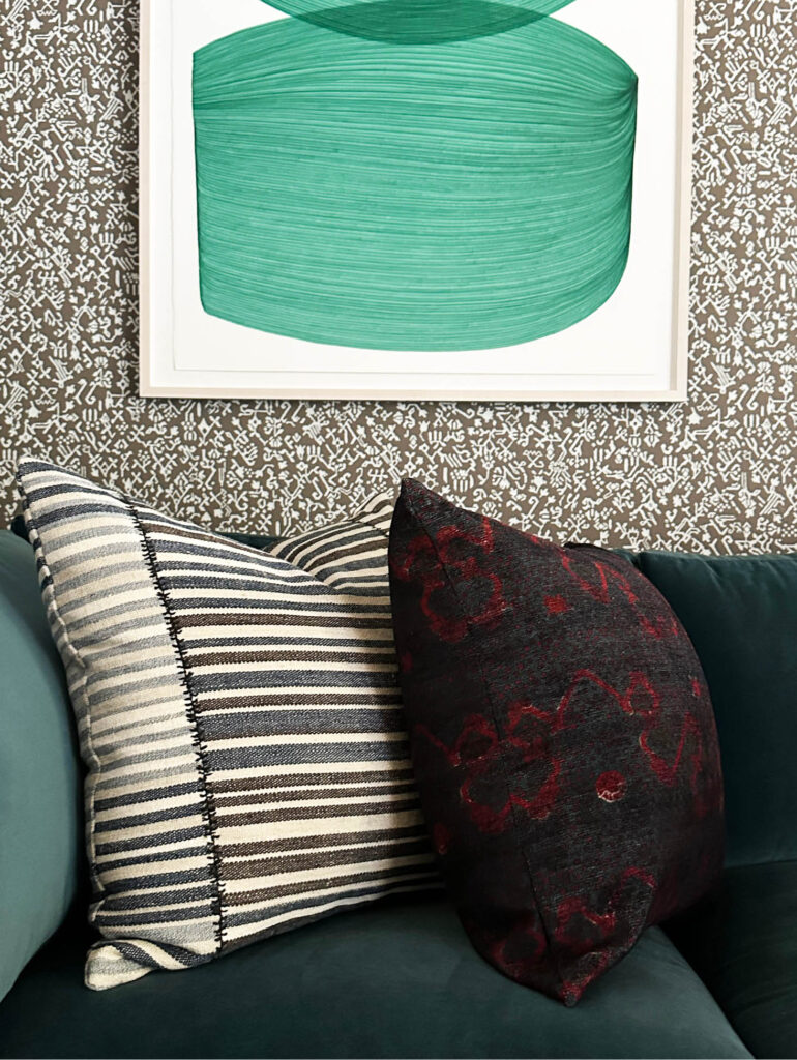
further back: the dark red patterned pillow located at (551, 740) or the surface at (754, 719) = the surface at (754, 719)
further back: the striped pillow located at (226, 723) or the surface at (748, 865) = the surface at (748, 865)
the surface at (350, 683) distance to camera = 1.55m
